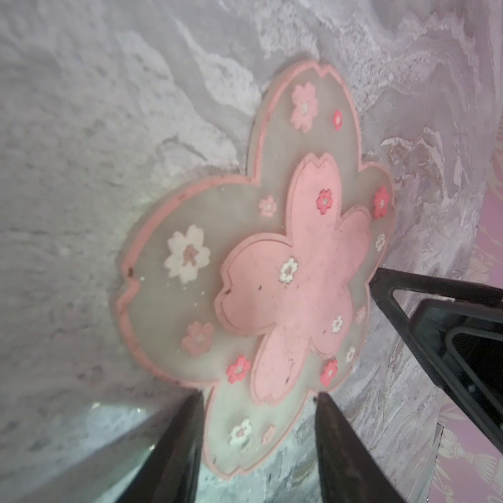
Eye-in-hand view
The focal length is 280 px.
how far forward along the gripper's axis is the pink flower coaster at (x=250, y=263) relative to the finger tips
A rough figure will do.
Looking down the gripper's axis, the fingertips are behind the pink flower coaster at (x=250, y=263) by 1 inch.
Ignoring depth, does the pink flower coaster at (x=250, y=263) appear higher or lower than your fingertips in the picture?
The pink flower coaster at (x=250, y=263) is higher in the picture.
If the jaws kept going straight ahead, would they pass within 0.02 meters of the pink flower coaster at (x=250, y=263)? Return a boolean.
false
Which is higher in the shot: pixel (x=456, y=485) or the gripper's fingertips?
The gripper's fingertips are higher in the shot.
